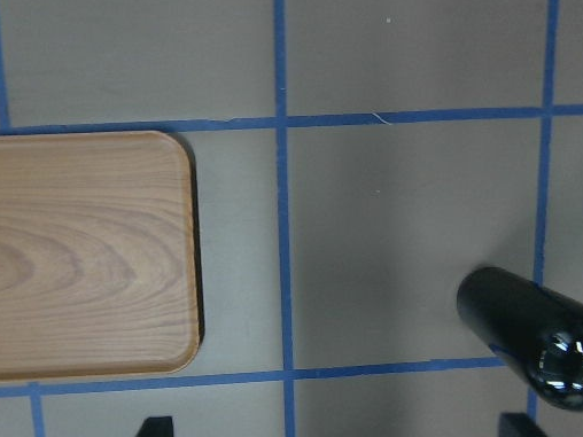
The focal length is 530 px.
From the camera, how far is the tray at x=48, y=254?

~48.4 cm

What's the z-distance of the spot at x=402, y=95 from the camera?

~47.9 cm

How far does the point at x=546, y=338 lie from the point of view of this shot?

~35.6 cm

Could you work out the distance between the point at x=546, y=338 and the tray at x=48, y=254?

~41.7 cm

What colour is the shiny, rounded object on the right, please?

The shiny, rounded object is black.

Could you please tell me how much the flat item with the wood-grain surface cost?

I'm afraid I can't tell its price from the photo.

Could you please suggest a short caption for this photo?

Tabletop with two objects and grid lines

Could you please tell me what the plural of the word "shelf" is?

The plural of "shelf" is "shelves".

